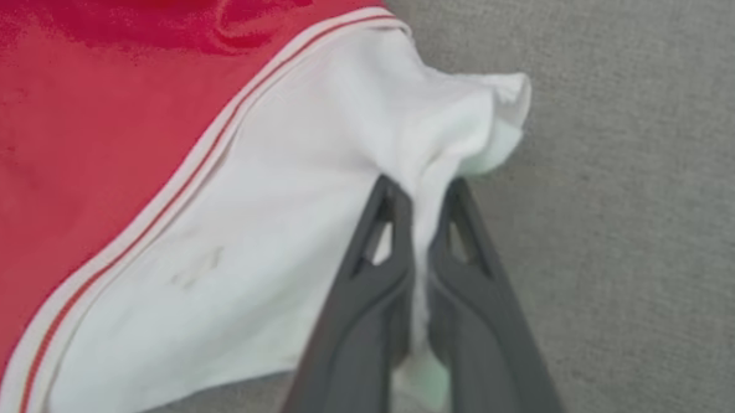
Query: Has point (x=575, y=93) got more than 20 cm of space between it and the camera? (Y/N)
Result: Y
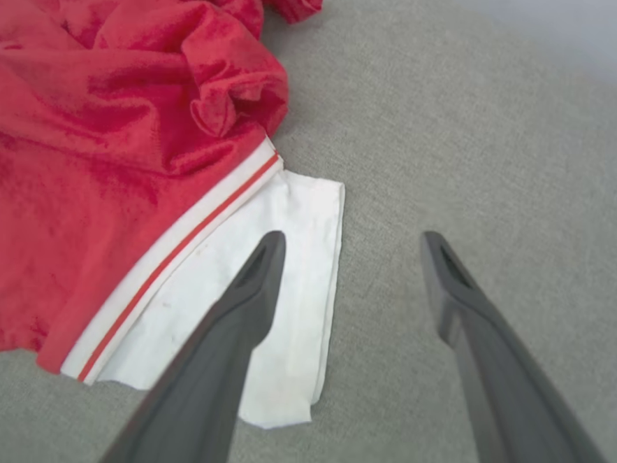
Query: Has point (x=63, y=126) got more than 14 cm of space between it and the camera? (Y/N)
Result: Y
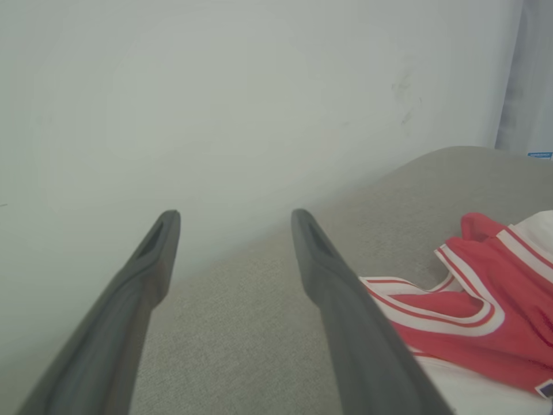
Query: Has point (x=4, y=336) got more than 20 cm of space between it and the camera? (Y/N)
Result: Y
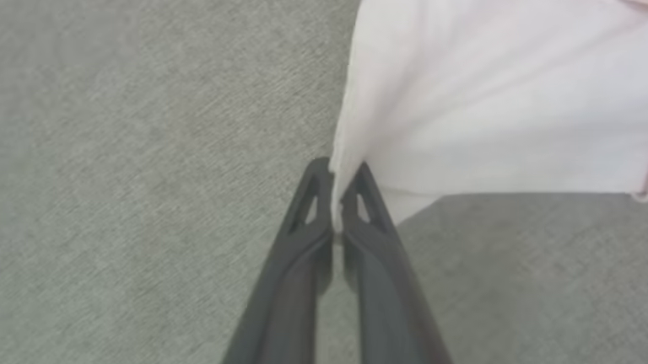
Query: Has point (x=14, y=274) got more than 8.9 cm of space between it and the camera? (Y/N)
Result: Y
